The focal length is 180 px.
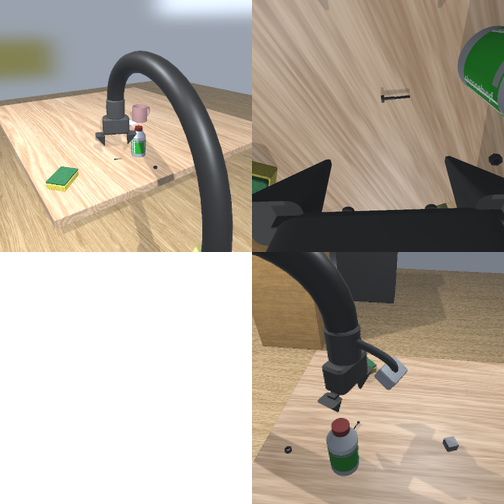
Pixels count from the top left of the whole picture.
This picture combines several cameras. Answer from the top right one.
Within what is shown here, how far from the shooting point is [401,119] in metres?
0.19

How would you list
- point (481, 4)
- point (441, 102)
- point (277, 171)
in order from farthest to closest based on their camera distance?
point (277, 171) → point (441, 102) → point (481, 4)

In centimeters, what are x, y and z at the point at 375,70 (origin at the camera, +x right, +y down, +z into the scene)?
(-0.2, -5.0, 16.3)

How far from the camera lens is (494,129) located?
0.624 feet

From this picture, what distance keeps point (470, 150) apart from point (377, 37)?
0.16 m

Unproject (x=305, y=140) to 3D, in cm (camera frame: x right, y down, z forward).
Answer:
(-7.9, 1.7, 20.6)

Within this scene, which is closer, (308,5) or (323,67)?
(308,5)

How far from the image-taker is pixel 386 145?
205mm

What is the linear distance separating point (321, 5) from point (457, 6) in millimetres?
104

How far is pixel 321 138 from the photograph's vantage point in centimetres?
20.3

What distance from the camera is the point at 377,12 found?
0.460 ft

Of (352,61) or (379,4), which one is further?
(352,61)

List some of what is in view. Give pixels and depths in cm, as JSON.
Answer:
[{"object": "bolt", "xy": [392, 97], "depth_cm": 17.0}, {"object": "nut", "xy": [495, 160], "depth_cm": 21.0}]

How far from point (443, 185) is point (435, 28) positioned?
0.19m

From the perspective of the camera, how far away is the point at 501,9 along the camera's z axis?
0.442 feet

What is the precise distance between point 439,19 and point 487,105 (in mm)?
96

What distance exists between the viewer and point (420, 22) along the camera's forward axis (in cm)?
14.2

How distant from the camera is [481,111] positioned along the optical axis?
0.590 feet
